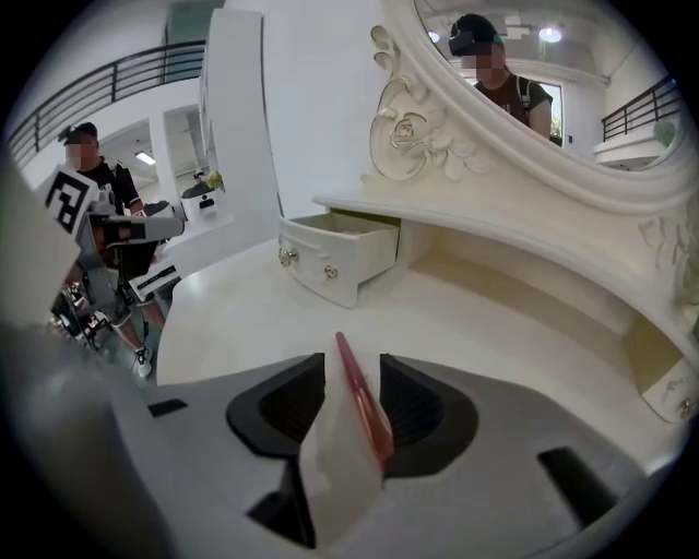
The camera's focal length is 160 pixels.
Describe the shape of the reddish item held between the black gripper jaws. Long, thin and tapered
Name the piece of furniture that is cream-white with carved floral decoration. It is a vanity or dressing table with a mirror.
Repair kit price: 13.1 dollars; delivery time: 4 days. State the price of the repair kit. 13.1 dollars
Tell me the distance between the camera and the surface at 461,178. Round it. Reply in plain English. The surface at 461,178 sits about 0.19 meters away.
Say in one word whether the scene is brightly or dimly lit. Brightly
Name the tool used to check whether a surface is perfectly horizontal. A spirit level
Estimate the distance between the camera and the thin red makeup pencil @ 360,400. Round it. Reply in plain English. Close to 0.09 meters.
